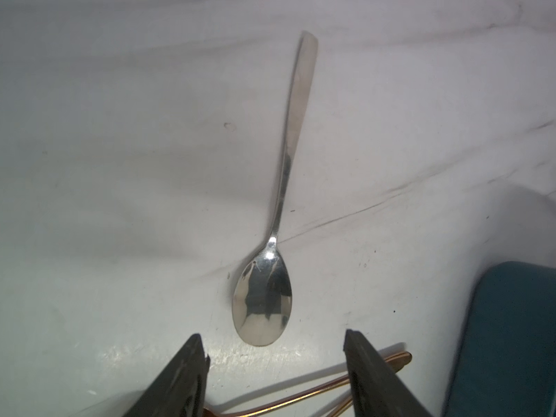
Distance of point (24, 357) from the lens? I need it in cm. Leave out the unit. 10
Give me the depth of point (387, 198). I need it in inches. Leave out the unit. 7
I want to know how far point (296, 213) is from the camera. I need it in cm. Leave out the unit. 15
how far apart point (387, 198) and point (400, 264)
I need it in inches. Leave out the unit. 2
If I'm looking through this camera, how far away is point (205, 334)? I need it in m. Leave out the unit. 0.13
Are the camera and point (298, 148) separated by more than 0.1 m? yes
